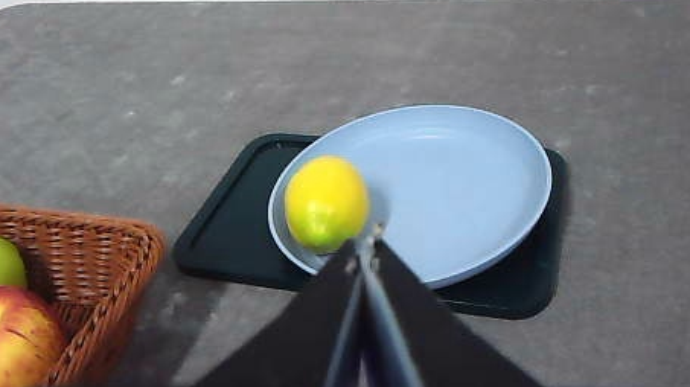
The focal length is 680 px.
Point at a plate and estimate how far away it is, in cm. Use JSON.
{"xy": [459, 179], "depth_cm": 50.4}
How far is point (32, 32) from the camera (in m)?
0.897
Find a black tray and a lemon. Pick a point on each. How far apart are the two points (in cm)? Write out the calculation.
Black tray: pixel (224, 244), depth ≈ 49.4 cm
Lemon: pixel (326, 195), depth ≈ 44.0 cm
Difference across the image ≈ 8.6 cm
Depth difference = 49.4 - 44.0 = 5.4 cm
Distance = √(difference across the image² + depth difference²) = √(8.6² + 5.4²) = 10.2 cm
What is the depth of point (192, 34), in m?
0.818
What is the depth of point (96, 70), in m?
0.771
